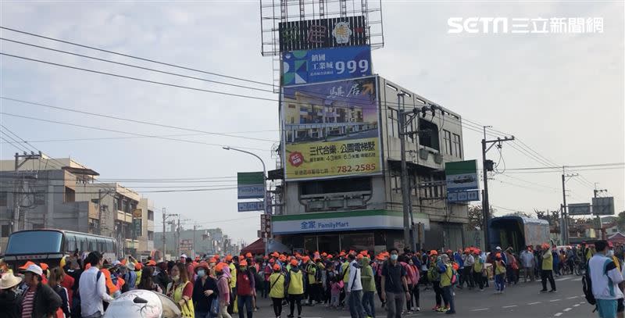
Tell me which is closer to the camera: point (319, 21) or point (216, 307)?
point (216, 307)

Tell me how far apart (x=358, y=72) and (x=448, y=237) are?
16362mm

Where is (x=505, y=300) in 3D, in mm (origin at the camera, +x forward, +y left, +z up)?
(22031, -6812, -4981)

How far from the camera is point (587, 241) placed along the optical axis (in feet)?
180

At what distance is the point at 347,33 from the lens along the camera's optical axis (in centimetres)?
5316

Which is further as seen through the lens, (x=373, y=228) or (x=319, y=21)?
(x=319, y=21)

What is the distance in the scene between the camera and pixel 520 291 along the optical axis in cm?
2584

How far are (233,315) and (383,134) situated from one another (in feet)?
80.7

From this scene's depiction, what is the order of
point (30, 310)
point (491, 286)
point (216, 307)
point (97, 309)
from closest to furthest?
point (30, 310)
point (97, 309)
point (216, 307)
point (491, 286)

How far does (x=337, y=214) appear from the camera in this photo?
1639 inches

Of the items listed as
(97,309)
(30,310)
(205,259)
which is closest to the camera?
(30,310)

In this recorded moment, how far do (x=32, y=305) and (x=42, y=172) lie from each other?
59608 millimetres

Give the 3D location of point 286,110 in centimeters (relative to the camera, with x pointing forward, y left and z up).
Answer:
(4491, 188, 348)

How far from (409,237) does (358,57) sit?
78.0 ft

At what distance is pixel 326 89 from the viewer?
44.7m

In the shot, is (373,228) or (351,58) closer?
(373,228)

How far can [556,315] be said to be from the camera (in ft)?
54.5

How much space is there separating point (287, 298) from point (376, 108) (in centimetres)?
2297

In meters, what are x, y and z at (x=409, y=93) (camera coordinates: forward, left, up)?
(48.78, -7.59, 5.12)

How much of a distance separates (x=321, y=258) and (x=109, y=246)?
47.2 feet

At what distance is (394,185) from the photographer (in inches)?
1761

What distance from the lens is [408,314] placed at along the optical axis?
1912 cm

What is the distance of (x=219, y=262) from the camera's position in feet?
60.3
